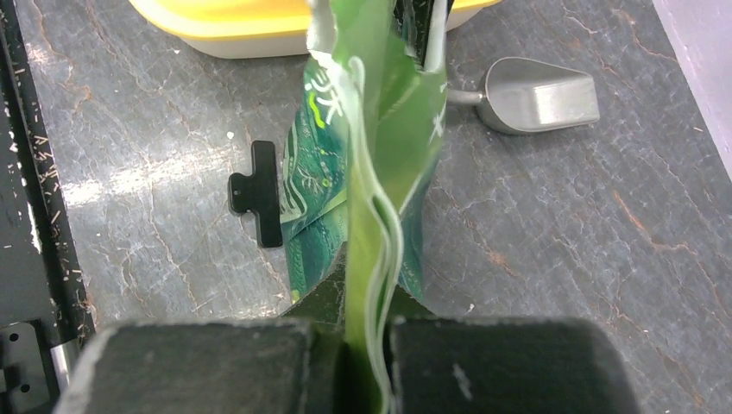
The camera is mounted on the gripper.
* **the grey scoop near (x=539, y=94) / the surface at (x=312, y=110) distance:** 29 cm.
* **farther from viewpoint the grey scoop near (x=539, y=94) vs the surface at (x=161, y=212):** The grey scoop near (x=539, y=94).
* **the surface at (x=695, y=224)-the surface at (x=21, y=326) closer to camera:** The surface at (x=21, y=326).
